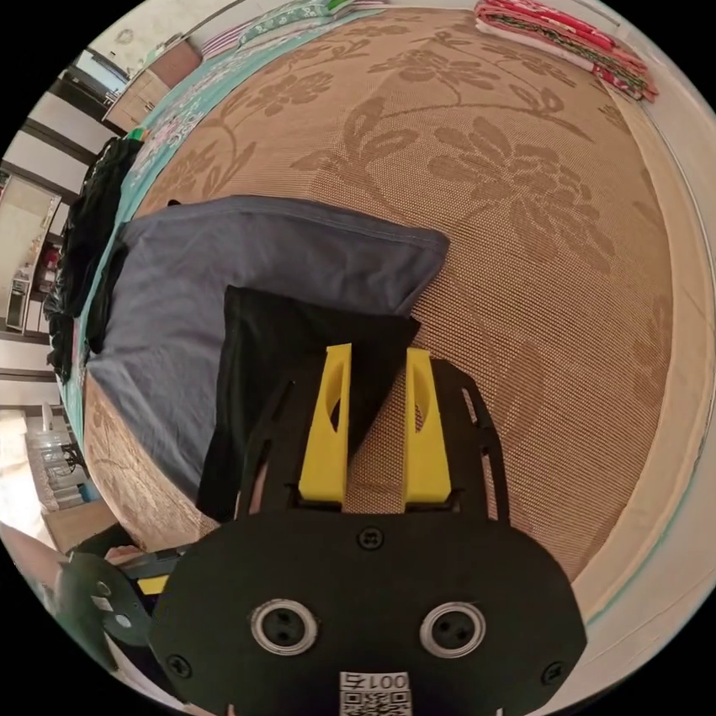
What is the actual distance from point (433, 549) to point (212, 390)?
0.792ft

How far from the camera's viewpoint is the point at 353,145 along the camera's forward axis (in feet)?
0.650

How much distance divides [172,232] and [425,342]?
0.377 meters

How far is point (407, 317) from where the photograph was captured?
0.569ft

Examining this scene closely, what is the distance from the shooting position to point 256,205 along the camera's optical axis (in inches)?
8.30

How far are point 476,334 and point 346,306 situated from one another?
103 mm

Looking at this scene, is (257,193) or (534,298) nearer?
(534,298)

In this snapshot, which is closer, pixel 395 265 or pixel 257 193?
pixel 395 265

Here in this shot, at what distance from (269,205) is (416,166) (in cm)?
15.5

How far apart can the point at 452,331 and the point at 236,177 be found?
0.340 m

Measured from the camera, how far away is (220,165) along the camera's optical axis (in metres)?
0.260

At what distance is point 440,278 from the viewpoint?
0.561 ft

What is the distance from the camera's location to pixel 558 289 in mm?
144

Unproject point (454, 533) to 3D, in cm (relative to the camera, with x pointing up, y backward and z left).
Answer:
(-4.2, -4.4, -2.2)

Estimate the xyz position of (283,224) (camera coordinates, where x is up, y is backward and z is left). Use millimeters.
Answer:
(130, -203, 75)

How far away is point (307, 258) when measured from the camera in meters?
0.192

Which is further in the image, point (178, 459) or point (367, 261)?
point (178, 459)

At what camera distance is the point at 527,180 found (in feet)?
0.499

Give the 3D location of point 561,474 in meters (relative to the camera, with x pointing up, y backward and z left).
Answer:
(-0.096, -0.132, -0.163)

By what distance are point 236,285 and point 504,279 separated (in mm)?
243

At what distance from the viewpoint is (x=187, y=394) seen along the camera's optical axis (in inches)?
9.01
